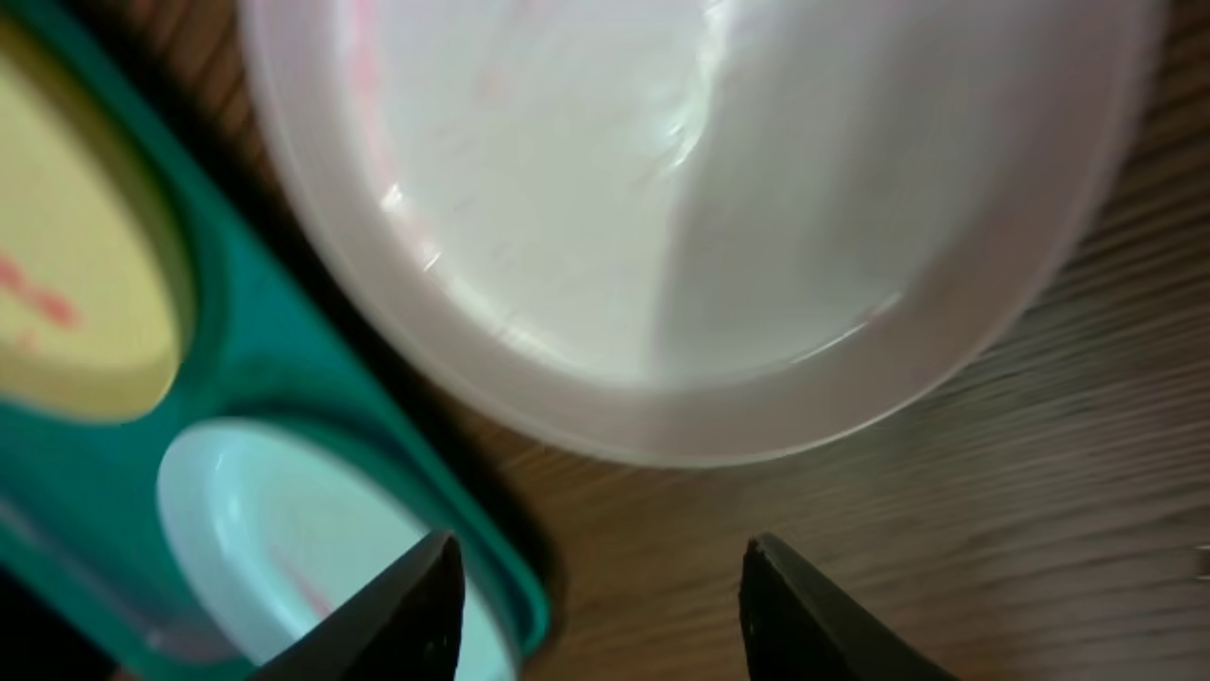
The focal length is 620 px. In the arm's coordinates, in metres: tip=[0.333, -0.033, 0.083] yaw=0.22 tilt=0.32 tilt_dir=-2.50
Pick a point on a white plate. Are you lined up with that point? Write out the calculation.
White plate: at (691, 216)
Going straight down, the gripper lands at: (695, 304)
Offset right in the image ≈ -0.003 m
Offset up in the image ≈ 0.024 m
Image right, in the arm's axes = (cos(yaw), sin(yaw)) = (cos(0.22), sin(0.22)) = (0.976, 0.218)
Image up, in the arm's axes = (-sin(yaw), cos(yaw)) = (-0.218, 0.976)
Move = offset right × image right + offset up × image up = -0.003 × (0.976, 0.218) + 0.024 × (-0.218, 0.976) = (-0.008, 0.023) m
Goal = tip + move = (0.333, -0.033) + (-0.008, 0.023) = (0.325, -0.010) m
Length of the move = √((-0.008)² + 0.023²) = 0.024 m
Lined up (within 0.02 m)? 0.024 ≥ 0.02, so no
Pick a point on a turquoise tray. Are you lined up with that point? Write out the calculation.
Turquoise tray: at (271, 369)
Going straight down, the gripper lands at: (695, 304)
Offset right in the image ≈ -0.160 m
Offset up in the image ≈ -0.055 m
Image right, in the arm's axes = (cos(yaw), sin(yaw)) = (cos(0.22), sin(0.22)) = (0.976, 0.218)
Image up, in the arm's axes = (-sin(yaw), cos(yaw)) = (-0.218, 0.976)
Move = offset right × image right + offset up × image up = -0.160 × (0.976, 0.218) + (-0.055) × (-0.218, 0.976) = (-0.144, -0.089) m
Goal = tip + move = (0.333, -0.033) + (-0.144, -0.089) = (0.189, -0.122) m
Length of the move = √((-0.144)² + (-0.089)²) = 0.169 m
Lined up (within 0.02 m)? 0.169 ≥ 0.02, so no
